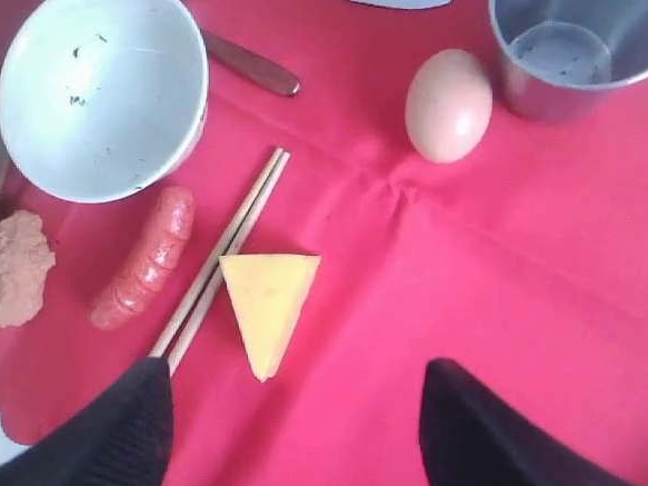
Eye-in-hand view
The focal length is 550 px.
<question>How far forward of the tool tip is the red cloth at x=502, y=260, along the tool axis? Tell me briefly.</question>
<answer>6.5 in or so.</answer>
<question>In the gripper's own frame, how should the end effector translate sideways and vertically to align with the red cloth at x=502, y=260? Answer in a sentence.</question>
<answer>Go 4.4 in right and 1.5 in down.</answer>
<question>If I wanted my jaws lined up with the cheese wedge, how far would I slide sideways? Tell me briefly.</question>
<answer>Estimate: 0.4 in left.</answer>
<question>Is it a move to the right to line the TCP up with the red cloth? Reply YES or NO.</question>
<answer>YES.</answer>
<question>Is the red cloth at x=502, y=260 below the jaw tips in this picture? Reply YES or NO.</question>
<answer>NO.</answer>
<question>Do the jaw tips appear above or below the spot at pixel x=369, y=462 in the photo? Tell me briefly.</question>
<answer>In the photo, the jaw tips are above the spot at pixel x=369, y=462.</answer>
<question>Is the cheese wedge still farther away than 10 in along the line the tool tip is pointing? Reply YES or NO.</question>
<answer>NO.</answer>
